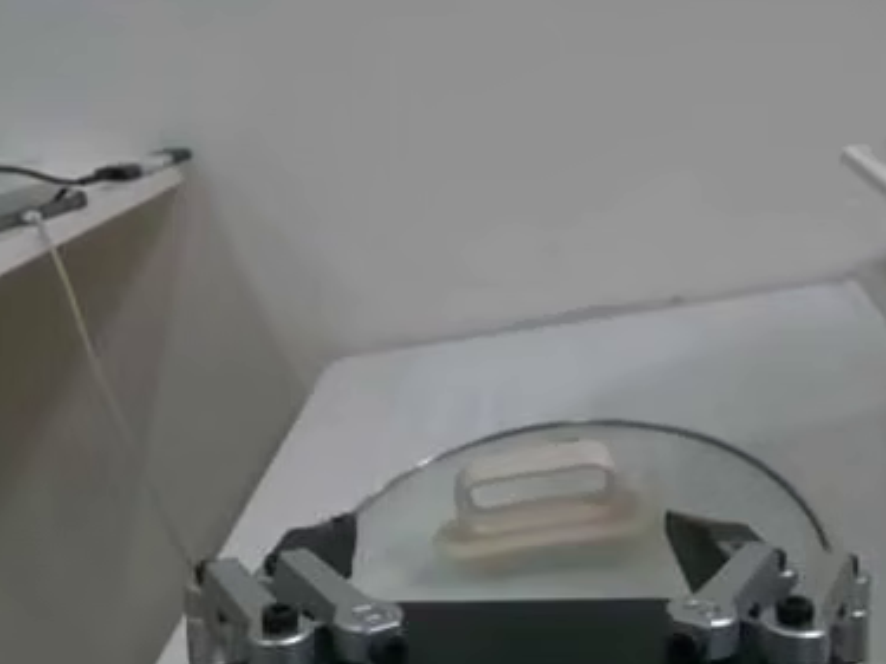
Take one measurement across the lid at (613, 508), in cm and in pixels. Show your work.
True span ≈ 26.7 cm
Endpoints: (356, 513), (805, 506)
Apparent span = √((805 − 356)² + (513 − 506)²) = 449 px
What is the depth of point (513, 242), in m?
0.705
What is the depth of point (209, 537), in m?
0.870
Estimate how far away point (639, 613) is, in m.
0.171
